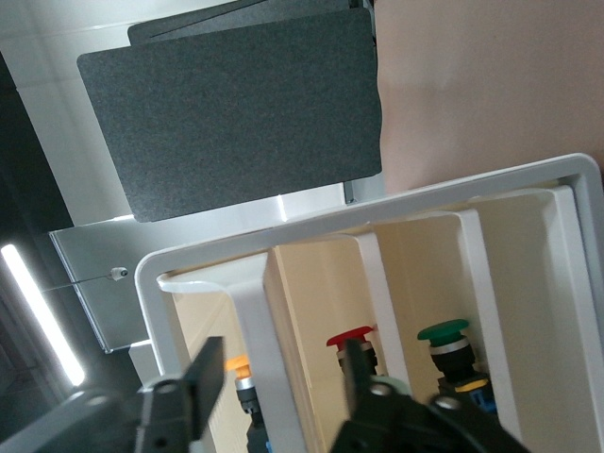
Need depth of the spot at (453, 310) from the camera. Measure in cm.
Roughly 27.4 centimeters.
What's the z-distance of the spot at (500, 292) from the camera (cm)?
Roughly 26.6 centimeters.
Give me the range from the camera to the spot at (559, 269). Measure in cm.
Roughly 24.8 centimeters.
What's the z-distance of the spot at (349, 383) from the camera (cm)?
The camera is 13.8 centimeters from the spot at (349, 383).
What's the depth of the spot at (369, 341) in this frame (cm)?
Roughly 28.1 centimeters.
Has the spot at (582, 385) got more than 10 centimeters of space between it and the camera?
yes
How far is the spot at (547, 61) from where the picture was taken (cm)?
The depth is 25.3 centimeters.
